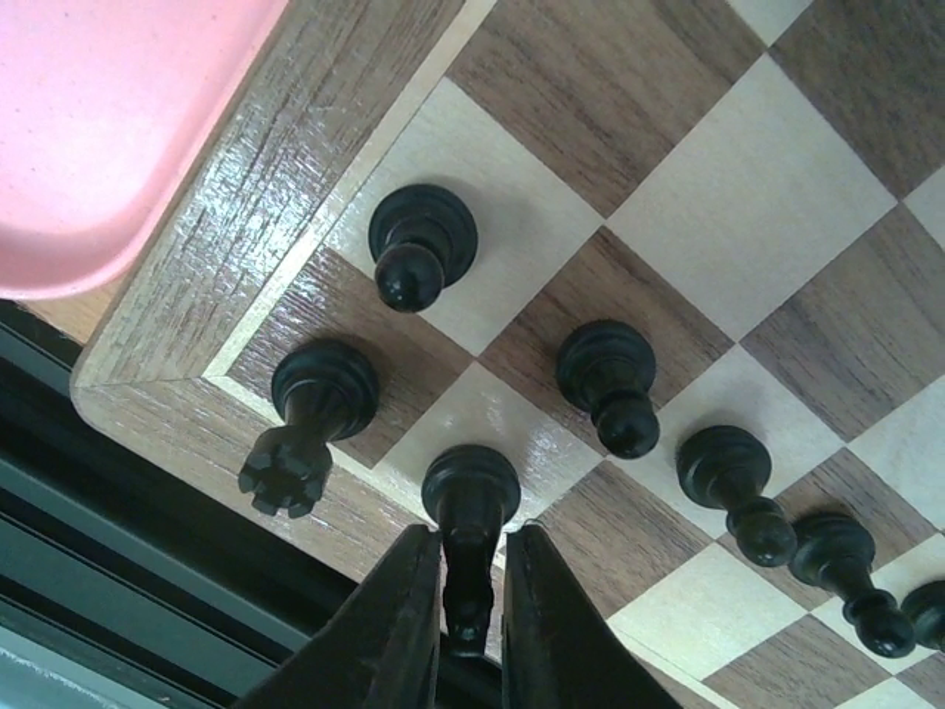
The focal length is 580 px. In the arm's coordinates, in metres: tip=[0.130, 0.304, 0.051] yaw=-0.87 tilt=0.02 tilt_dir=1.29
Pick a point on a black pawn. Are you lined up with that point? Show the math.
Black pawn: pixel (724, 464)
Spot straight below the gripper: (479, 558)
Error right in the picture ≈ 0.041 m
Error up in the picture ≈ 0.014 m
Picture right, in the arm's axes = (cos(yaw), sin(yaw)) = (cos(-0.87), sin(-0.87)) = (0.645, -0.764)
Picture up, in the arm's axes = (-sin(yaw), cos(yaw)) = (0.764, 0.645)
Move = error right × picture right + error up × picture up = 0.041 × (0.645, -0.764) + 0.014 × (0.764, 0.645) = (0.037, -0.022) m
Goal = tip + move = (0.130, 0.304) + (0.037, -0.022) = (0.167, 0.282) m
Distance to move = √(0.037² + (-0.022)²) = 0.043 m
Lined up (within 0.02 m)? 0.043 ≥ 0.02, so no
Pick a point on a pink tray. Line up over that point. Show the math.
Pink tray: pixel (115, 87)
Spot straight below the gripper: (479, 558)
Error right in the picture ≈ -0.064 m
Error up in the picture ≈ 0.071 m
Picture right, in the arm's axes = (cos(yaw), sin(yaw)) = (cos(-0.87), sin(-0.87)) = (0.645, -0.764)
Picture up, in the arm's axes = (-sin(yaw), cos(yaw)) = (0.764, 0.645)
Move = error right × picture right + error up × picture up = -0.064 × (0.645, -0.764) + 0.071 × (0.764, 0.645) = (0.013, 0.095) m
Goal = tip + move = (0.130, 0.304) + (0.013, 0.095) = (0.143, 0.399) m
Distance to move = √(0.013² + 0.095²) = 0.096 m
Lined up to begin with (within 0.02 m)? 0.096 ≥ 0.02, so no
